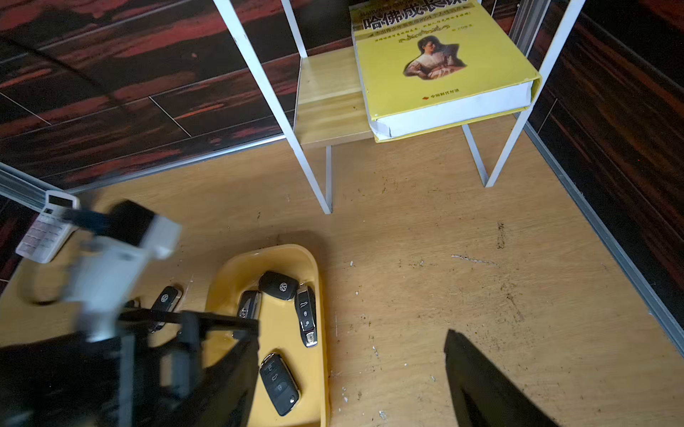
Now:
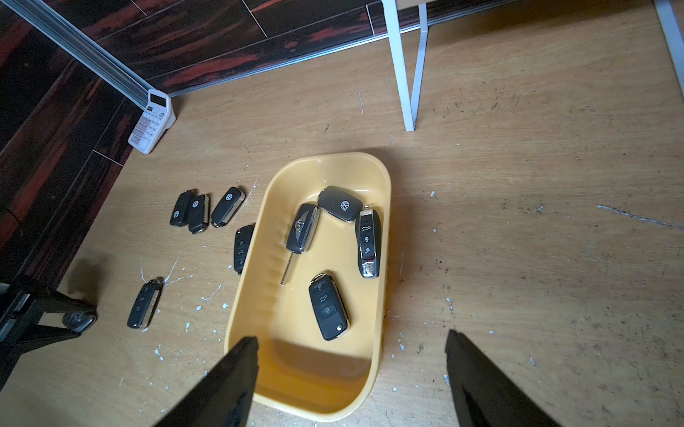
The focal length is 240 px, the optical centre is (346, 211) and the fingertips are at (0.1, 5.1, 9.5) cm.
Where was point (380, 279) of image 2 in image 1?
[319, 346]
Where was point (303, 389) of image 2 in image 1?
out of view
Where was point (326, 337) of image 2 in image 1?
[281, 412]
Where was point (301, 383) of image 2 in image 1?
out of view
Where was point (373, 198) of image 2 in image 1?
[306, 275]
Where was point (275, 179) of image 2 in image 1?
[216, 276]
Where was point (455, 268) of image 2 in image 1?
[375, 320]
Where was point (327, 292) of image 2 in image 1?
[277, 370]
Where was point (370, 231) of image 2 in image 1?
[307, 305]
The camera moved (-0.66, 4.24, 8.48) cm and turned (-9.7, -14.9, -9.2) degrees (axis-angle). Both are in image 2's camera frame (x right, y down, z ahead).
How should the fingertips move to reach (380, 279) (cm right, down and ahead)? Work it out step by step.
Match in image 1: (319, 346)
Lens distortion: small, but non-square pixels can throw off triangulation
Depth ≈ 21.9 cm
Right of the camera ≈ 3.1 cm
Down from the camera ≈ 5.8 cm
Offset = (right, down, depth) - fingertips = (3.1, 5.8, 21.9) - (0.1, 5.1, 9.5) = (3.0, 0.7, 12.4) cm
Would the fingertips close on that exact spot? no
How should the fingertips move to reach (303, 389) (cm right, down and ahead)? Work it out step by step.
Match in image 1: out of view, so can't triangulate
Depth ≈ 23.8 cm
Right of the camera ≈ -4.3 cm
Down from the camera ≈ 16.6 cm
Offset = (right, down, depth) - fingertips = (-4.3, 16.6, 23.8) - (0.1, 5.1, 9.5) = (-4.4, 11.5, 14.3) cm
Would the fingertips close on that exact spot? no
